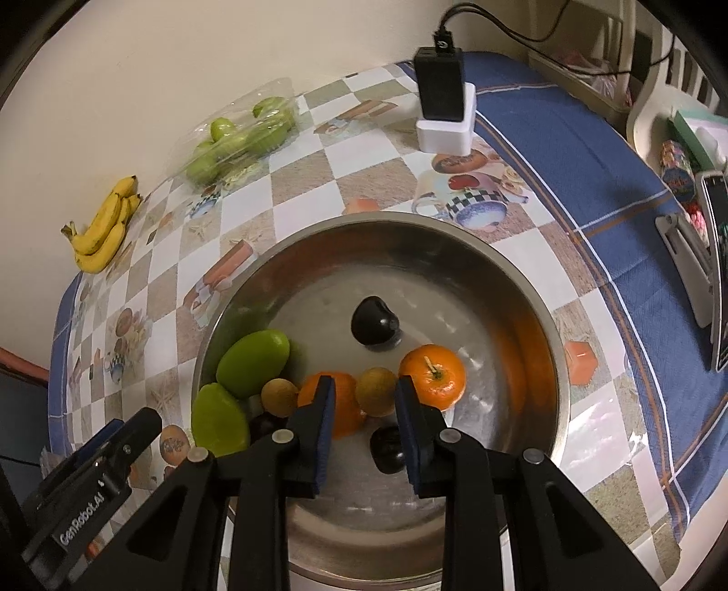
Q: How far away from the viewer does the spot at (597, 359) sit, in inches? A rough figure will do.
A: 5
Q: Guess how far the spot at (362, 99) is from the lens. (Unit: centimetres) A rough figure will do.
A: 29
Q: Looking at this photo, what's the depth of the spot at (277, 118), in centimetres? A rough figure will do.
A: 25
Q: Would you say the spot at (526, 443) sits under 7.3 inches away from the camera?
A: yes
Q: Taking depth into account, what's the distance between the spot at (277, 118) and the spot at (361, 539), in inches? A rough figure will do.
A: 15
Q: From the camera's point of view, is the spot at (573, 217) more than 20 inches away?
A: no
